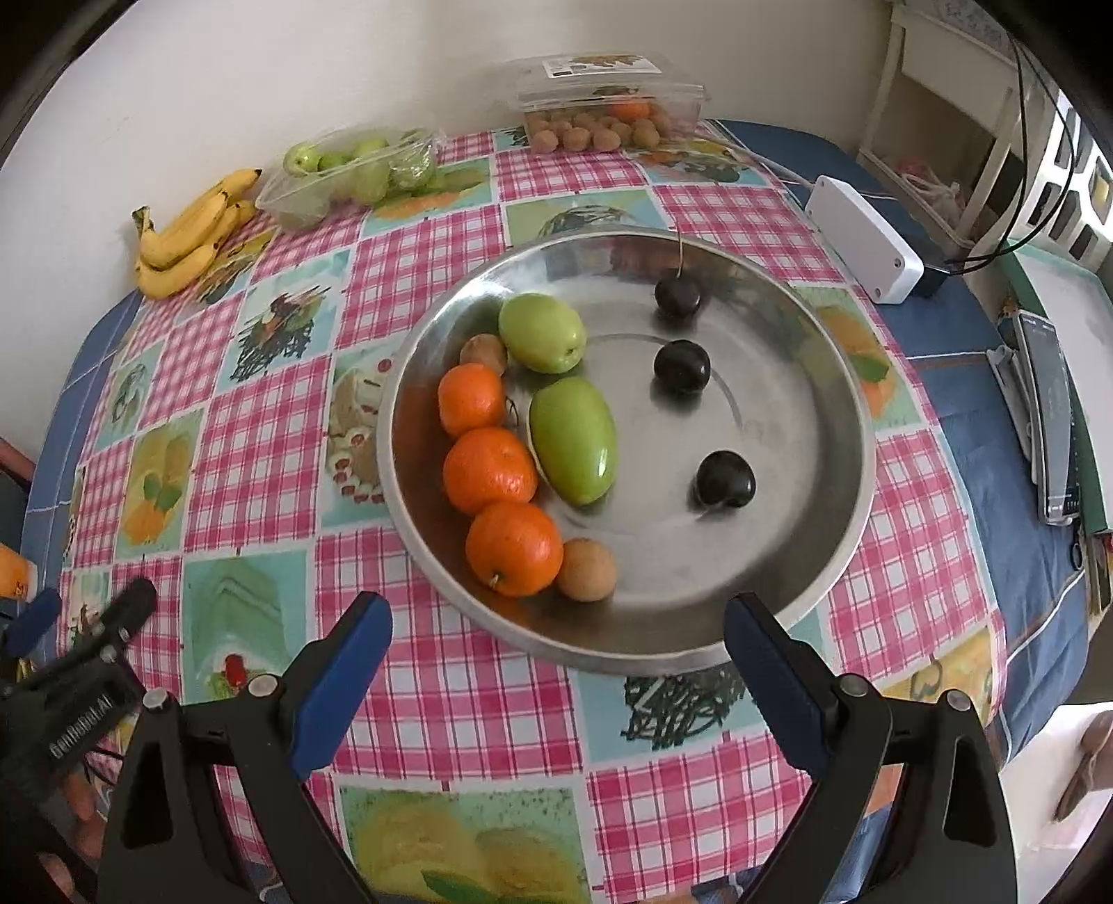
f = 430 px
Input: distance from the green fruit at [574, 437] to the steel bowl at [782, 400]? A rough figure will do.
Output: 12 cm.
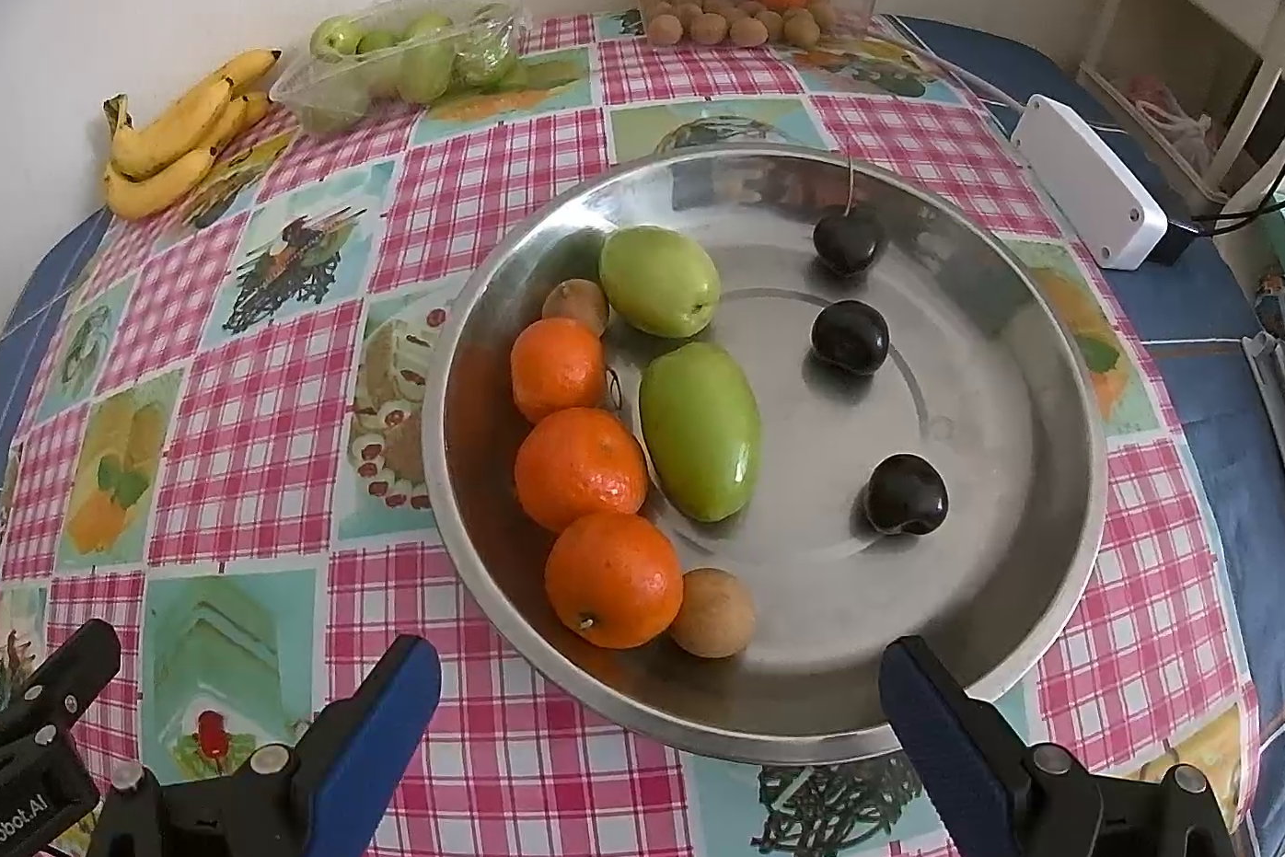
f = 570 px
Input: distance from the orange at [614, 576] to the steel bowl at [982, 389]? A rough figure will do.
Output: 16 cm.
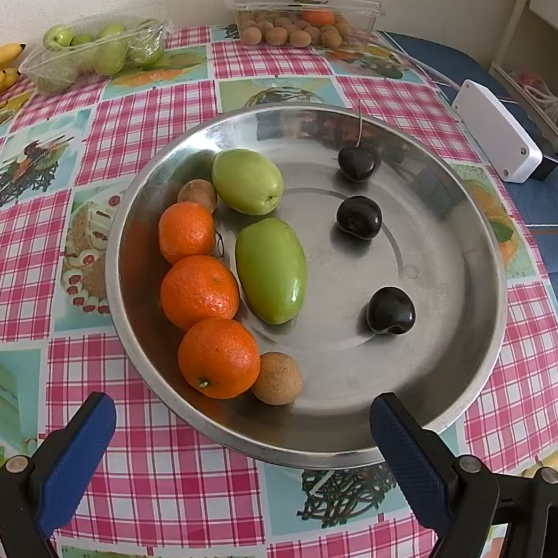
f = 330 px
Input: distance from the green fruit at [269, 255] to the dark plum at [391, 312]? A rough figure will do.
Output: 7 cm.
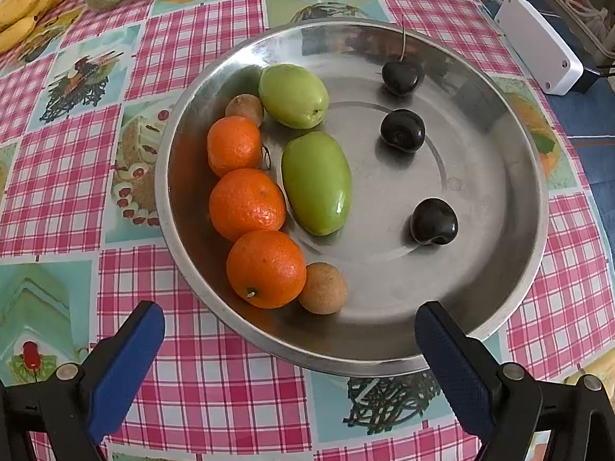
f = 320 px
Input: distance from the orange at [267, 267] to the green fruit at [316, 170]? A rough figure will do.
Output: 5 cm.
